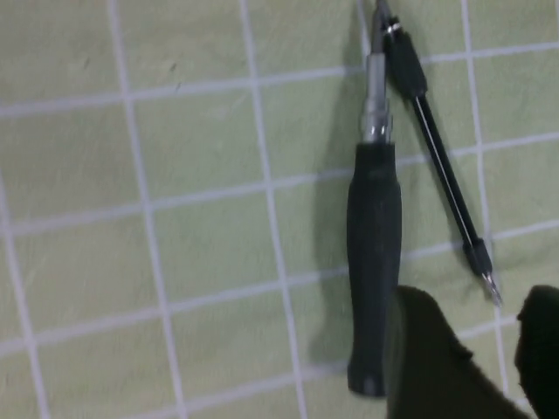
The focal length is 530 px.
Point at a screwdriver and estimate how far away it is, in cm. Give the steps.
Position in the image: (373, 237)
Opposite edges: (348, 202), (401, 202)
Apparent size = 401 - 348 = 53 px
True size: about 2.1 cm
Distance = focal length * true size / apparent size = 530 * 2.1 / 53 = 21.0 cm
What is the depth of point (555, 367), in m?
0.103
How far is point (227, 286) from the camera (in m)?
0.214
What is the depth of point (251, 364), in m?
0.218
